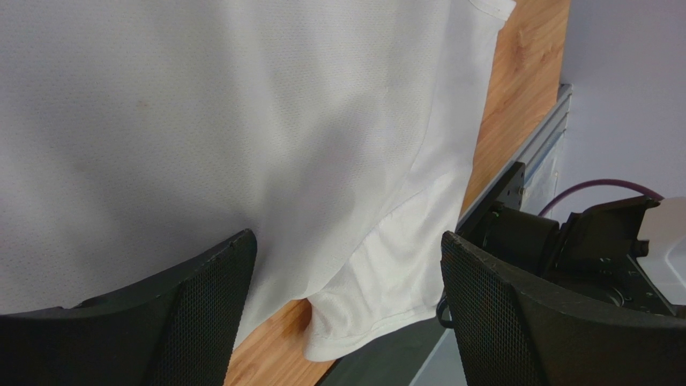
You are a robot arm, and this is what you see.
Is the point at 241,348 or the point at 512,355 the nearer one?
A. the point at 241,348
B. the point at 512,355
-> B.
Let me know how far beyond the point at 127,265 the point at 617,286 sits along the viewing direction.
A. 0.15 m
B. 0.44 m
C. 0.09 m
D. 0.26 m
-> A.
Which one's nearer, the point at 450,306 or the point at 487,116?
A. the point at 450,306
B. the point at 487,116
-> A.
Could you estimate how far the point at 263,106 is from the camera?
A. 0.25 m
B. 0.14 m
-> B.
how far between the point at 512,355 and the point at 450,306
A. 0.05 m
B. 0.03 m
C. 0.18 m
D. 0.09 m
-> A.
